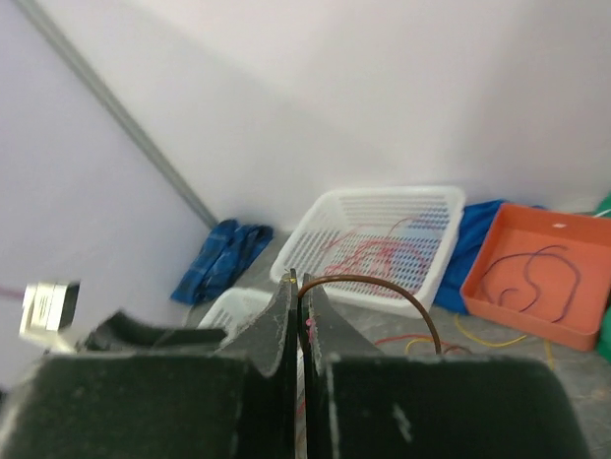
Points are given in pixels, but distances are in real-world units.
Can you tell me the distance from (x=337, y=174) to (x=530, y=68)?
16.15 inches

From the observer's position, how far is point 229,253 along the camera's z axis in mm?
993

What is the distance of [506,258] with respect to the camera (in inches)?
26.85

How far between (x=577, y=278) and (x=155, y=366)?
0.726 metres

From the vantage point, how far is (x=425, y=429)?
0.030m

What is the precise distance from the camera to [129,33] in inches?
29.88

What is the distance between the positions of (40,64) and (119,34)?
0.603 feet

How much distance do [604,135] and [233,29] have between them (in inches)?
25.19

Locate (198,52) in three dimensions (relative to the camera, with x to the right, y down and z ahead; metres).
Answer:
(-0.207, -0.342, 0.740)

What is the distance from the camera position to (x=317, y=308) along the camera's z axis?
0.346 feet

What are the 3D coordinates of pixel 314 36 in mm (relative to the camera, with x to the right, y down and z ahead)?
(15, -322, 641)

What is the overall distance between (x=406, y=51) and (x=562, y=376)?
20.93 inches

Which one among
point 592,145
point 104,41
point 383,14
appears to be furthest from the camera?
point 104,41

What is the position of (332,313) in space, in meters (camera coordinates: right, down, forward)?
(0.007, 0.022, 0.102)

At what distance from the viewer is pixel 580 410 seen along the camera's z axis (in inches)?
19.49

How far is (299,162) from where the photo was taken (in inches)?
34.13

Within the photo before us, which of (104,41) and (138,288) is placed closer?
(104,41)

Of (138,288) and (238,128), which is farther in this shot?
(138,288)

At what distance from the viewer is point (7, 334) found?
2.362 feet

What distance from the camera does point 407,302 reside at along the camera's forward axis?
1.895ft

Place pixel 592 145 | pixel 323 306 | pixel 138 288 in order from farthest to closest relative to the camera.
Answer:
1. pixel 138 288
2. pixel 592 145
3. pixel 323 306

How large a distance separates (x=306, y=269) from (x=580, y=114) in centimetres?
56.3
